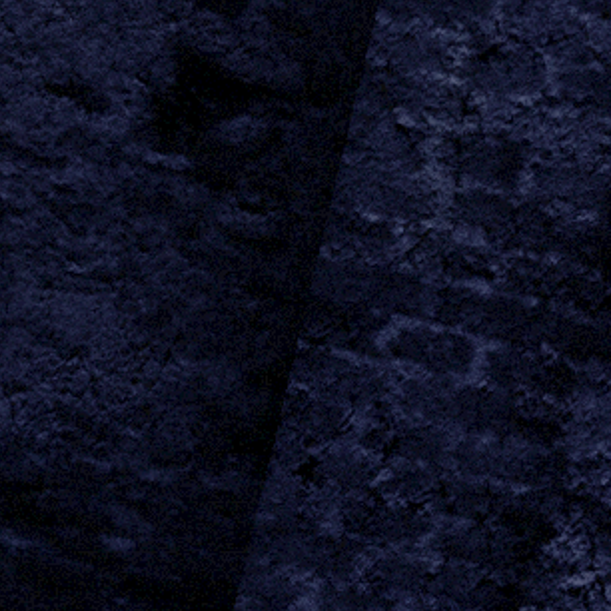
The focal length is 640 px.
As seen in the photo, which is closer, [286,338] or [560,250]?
[560,250]

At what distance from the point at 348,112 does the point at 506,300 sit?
939 millimetres

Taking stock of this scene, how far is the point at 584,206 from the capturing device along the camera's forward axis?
1020 millimetres

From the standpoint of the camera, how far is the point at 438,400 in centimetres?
103

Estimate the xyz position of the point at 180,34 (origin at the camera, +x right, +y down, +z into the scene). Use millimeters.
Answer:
(-313, -697, 1813)

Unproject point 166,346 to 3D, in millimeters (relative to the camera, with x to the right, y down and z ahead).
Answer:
(-375, 124, 1823)

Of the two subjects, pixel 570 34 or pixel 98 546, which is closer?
pixel 570 34

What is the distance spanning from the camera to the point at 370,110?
1.05 m

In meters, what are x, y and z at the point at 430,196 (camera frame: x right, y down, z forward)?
(0.21, -0.17, 1.04)

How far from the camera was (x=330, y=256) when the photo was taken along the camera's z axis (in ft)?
3.45

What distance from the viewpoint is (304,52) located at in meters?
1.80

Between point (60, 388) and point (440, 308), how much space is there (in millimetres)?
1226

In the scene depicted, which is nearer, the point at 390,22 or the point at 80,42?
the point at 390,22

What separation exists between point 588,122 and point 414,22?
0.32 meters

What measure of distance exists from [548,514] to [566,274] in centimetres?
40

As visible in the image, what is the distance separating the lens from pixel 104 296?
1.83m

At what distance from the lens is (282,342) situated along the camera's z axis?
181cm

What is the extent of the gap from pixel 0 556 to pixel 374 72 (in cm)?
167

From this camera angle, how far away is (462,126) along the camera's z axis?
3.41ft

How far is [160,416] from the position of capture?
5.99 ft

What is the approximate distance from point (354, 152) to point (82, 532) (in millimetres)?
1392
